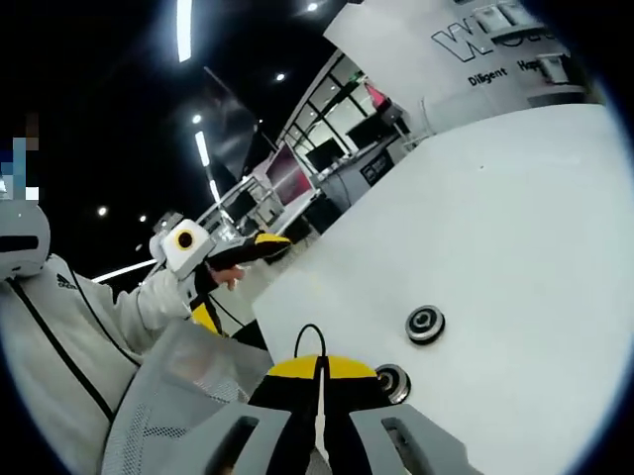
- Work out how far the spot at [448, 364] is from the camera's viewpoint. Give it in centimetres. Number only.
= 15
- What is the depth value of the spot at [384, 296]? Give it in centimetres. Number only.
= 29
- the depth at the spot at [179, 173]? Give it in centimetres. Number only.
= 286
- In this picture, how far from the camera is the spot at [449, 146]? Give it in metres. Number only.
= 0.59
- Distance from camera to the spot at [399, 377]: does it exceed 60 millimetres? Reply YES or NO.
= YES.
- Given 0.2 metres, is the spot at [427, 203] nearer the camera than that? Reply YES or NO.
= NO.
